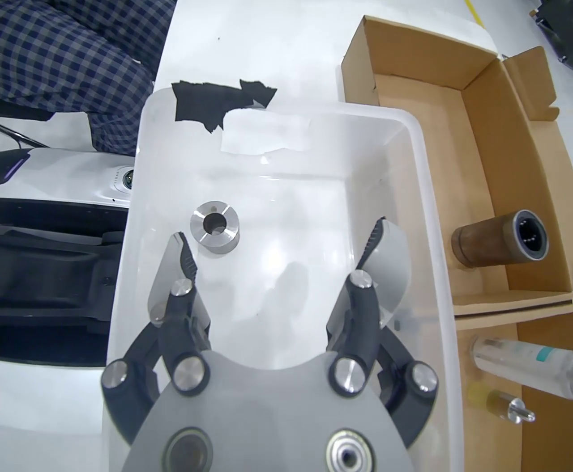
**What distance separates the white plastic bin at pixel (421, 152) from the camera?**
6.0 in

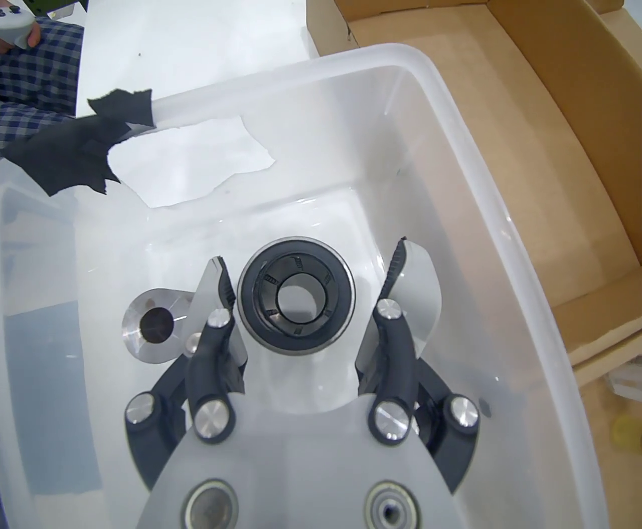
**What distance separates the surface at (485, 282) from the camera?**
3.5 in

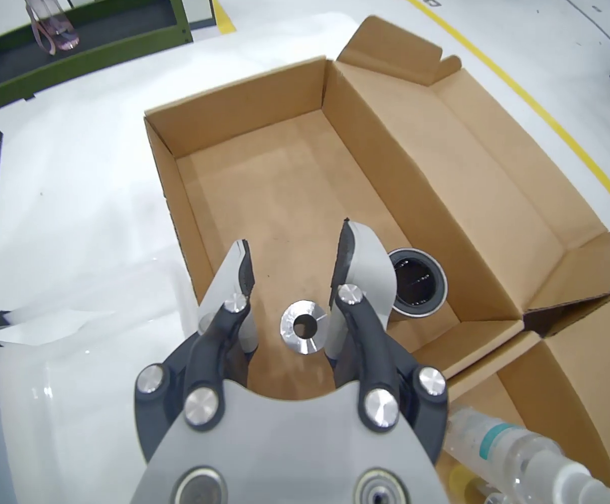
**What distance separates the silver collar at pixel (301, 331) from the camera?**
8.9 in

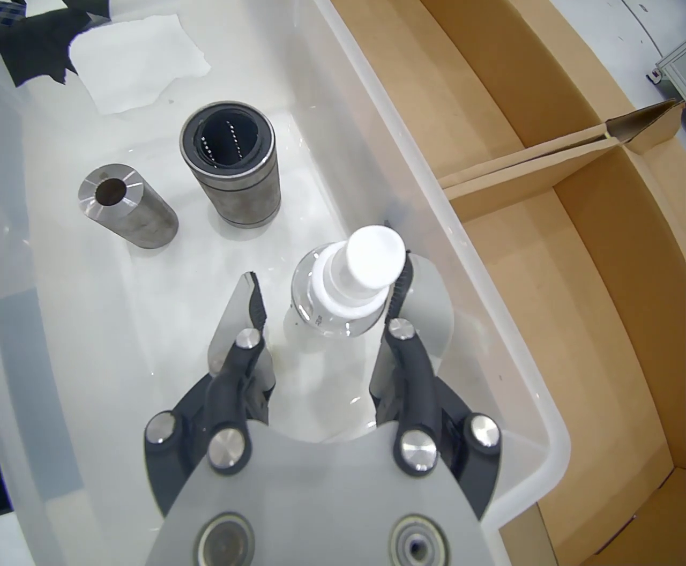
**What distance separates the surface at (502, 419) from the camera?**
4.7 in

